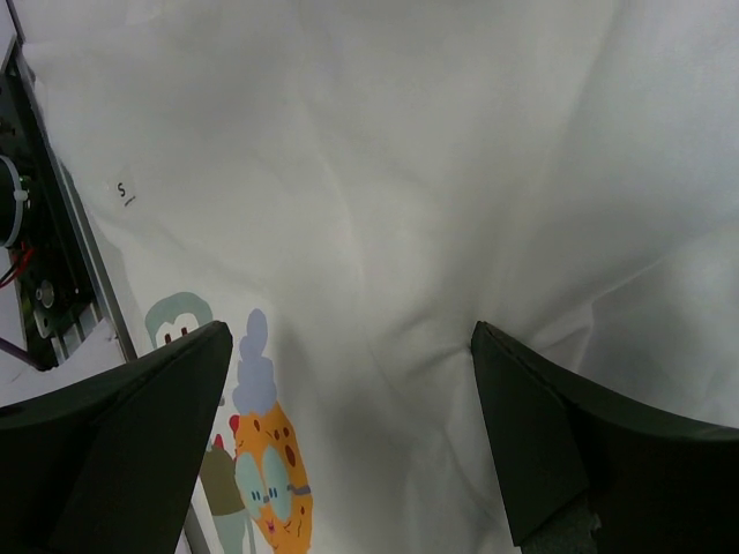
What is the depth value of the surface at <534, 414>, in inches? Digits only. 4
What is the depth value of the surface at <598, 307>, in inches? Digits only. 5
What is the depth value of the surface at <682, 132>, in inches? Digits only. 5
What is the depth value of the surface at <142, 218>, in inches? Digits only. 10
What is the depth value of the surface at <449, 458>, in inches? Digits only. 6
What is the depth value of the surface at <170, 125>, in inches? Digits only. 9
